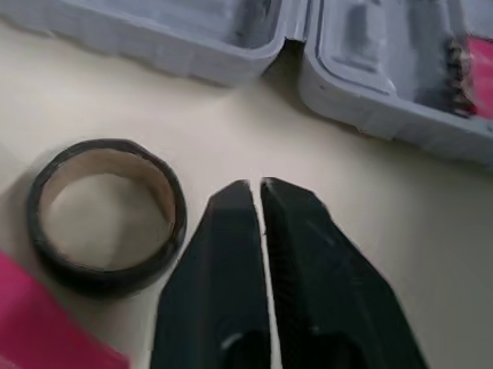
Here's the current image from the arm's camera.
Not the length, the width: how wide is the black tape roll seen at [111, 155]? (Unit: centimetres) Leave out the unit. 4.1
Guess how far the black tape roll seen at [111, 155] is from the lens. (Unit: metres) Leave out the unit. 0.132
